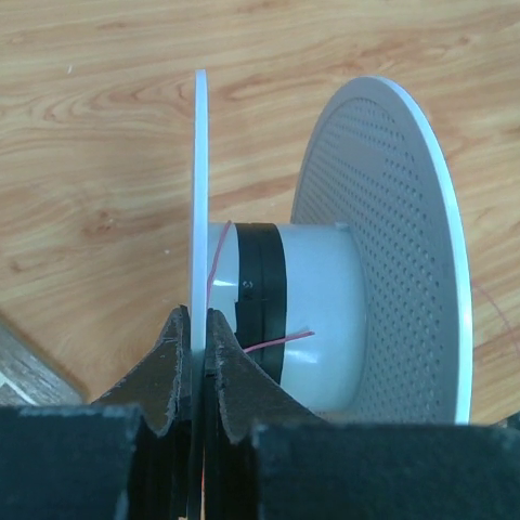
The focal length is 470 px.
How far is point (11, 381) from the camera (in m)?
0.316
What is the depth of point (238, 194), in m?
0.407
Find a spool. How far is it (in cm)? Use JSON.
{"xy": [352, 273], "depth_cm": 16.8}
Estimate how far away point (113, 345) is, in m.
0.360
